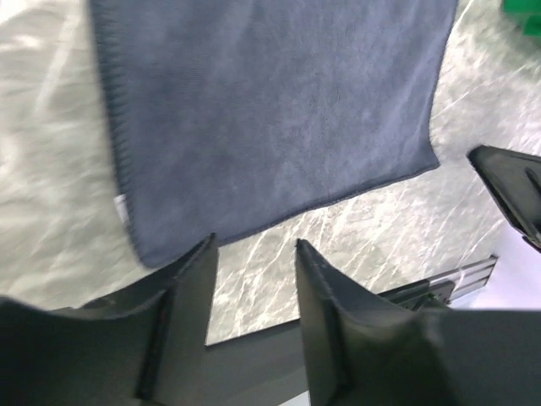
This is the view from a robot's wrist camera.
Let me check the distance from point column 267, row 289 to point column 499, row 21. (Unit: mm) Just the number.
370
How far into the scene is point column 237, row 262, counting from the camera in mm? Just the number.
272
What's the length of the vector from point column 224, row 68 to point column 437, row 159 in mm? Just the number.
288
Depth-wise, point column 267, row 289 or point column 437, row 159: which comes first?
point column 267, row 289
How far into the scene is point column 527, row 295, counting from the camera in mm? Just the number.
650
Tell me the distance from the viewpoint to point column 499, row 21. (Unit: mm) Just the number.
348
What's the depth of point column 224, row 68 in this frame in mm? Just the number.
195
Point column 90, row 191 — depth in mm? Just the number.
185
